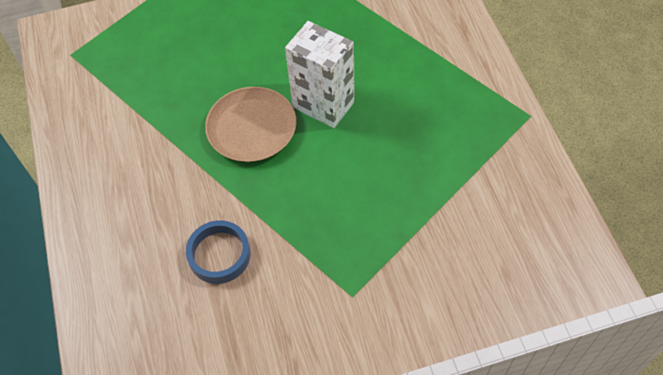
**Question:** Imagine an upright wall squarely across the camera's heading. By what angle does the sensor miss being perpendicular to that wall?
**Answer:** 31°

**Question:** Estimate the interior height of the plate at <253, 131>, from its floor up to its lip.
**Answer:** 0.5 inches

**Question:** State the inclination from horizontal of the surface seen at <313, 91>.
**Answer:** 90°

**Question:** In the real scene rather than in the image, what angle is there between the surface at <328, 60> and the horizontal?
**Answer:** 0°

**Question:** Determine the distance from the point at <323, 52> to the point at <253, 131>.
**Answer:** 7.7 inches

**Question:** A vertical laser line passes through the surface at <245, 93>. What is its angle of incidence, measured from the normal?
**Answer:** 45°

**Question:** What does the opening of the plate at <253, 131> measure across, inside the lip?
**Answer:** 5.7 inches

